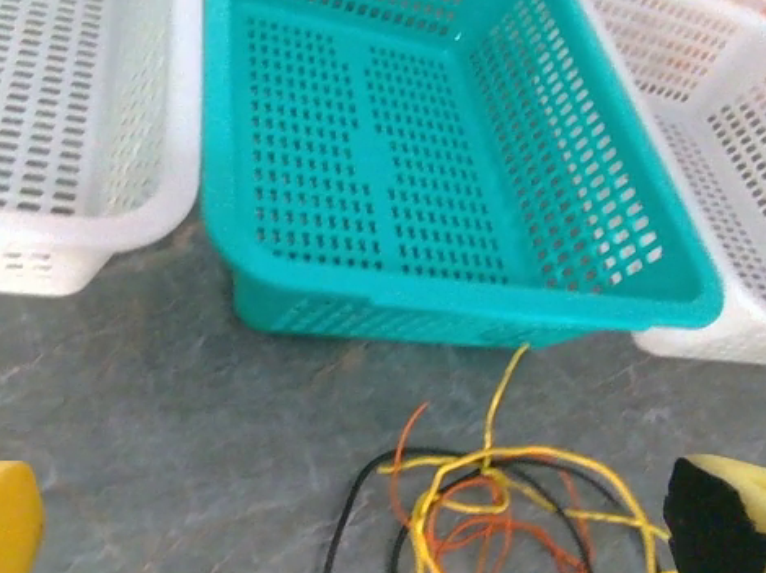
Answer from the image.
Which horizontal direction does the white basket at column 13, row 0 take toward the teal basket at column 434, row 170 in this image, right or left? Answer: Right.
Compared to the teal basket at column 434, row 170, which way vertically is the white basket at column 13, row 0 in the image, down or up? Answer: Up.
